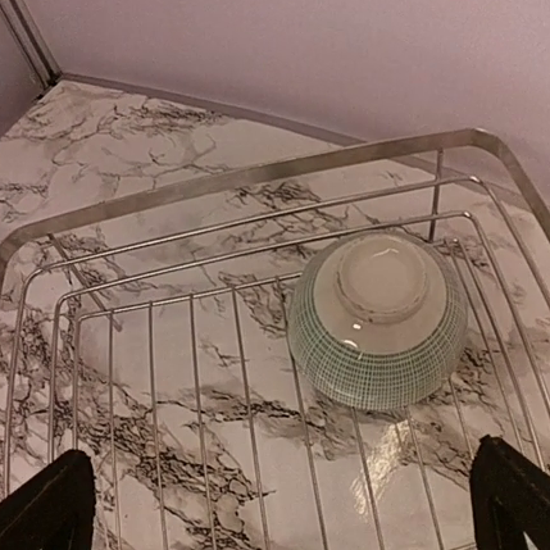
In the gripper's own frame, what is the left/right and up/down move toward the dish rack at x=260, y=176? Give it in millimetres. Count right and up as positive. (-8, 22)
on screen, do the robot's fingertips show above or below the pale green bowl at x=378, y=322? below
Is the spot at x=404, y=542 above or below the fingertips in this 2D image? below
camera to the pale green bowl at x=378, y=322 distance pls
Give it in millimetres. 210
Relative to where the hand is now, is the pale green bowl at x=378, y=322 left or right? right
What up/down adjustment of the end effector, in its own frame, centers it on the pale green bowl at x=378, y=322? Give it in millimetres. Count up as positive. -34
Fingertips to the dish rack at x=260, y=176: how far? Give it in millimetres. 171
